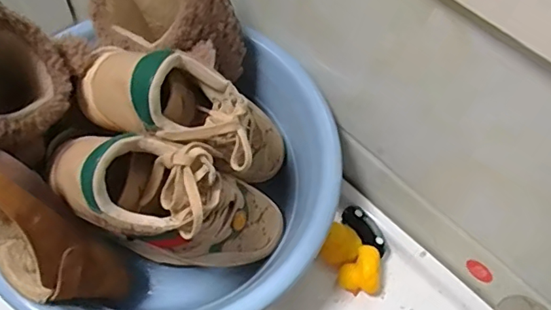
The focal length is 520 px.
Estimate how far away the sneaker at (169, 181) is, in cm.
44.9
